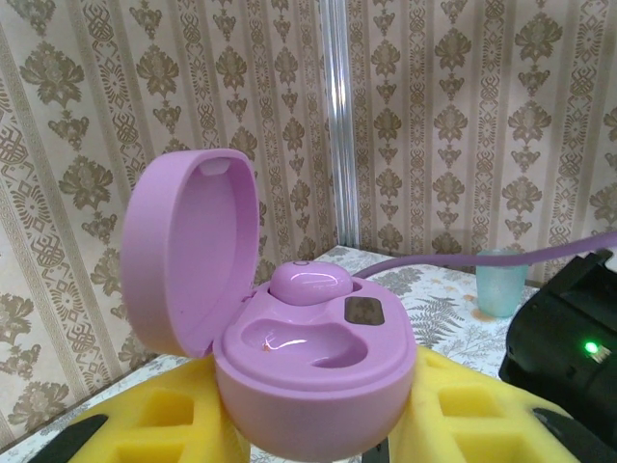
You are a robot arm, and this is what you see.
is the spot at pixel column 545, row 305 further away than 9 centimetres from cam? yes
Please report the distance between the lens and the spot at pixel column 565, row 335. Roughly 17.8 centimetres.
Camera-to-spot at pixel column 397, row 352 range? Roughly 6.6 centimetres from the viewpoint.
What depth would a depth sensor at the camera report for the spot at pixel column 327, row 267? I'd say 9.6 centimetres.
